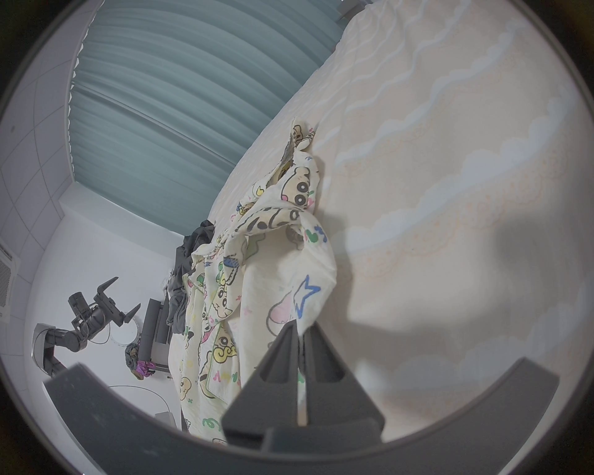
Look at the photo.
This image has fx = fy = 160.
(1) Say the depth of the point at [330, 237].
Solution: 4.1 in
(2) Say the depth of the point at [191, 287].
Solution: 14.7 in
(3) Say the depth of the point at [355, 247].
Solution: 3.5 in
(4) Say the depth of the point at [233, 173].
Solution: 42.6 in
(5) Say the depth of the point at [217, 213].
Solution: 30.0 in
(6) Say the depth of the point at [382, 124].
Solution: 4.2 in
